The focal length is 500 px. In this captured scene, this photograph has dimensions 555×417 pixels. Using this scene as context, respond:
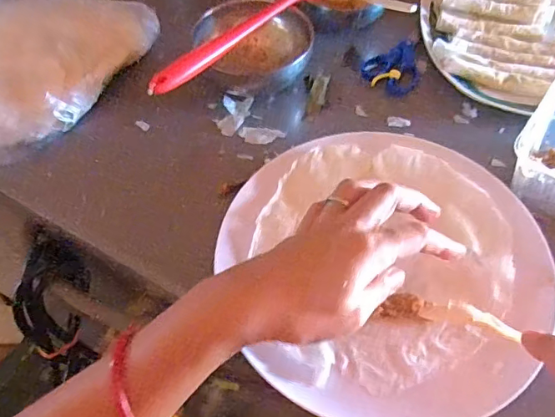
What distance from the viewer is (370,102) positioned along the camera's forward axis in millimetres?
494

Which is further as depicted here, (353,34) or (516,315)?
(353,34)

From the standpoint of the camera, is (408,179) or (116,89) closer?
(408,179)

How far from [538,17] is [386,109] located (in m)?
0.209

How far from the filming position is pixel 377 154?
0.434 metres

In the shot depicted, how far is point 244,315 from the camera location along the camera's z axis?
0.897ft

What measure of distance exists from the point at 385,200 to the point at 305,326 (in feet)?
0.330

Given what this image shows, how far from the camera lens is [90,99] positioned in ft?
1.573

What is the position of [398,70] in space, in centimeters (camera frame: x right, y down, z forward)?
(12.0, -13.7, 50.5)

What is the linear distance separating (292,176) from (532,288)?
19.7cm

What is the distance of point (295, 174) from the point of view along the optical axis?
42.3cm

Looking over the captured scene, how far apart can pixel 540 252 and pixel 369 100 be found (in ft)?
0.682

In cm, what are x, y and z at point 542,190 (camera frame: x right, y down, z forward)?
(20.1, -1.3, 38.7)

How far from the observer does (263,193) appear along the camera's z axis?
0.413 m

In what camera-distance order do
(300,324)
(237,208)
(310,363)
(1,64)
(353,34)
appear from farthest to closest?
(353,34) > (1,64) > (237,208) > (310,363) > (300,324)

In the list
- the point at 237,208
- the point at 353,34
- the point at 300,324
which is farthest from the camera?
the point at 353,34

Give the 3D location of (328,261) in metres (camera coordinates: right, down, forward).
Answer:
(0.028, 0.030, 0.281)

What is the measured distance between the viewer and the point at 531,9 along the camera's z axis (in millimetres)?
540

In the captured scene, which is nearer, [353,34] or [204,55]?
[204,55]

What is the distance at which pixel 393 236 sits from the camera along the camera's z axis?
298 millimetres

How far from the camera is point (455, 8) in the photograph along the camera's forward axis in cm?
55.0

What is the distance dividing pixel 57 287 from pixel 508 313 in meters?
0.351

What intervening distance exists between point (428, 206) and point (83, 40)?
1.200 ft
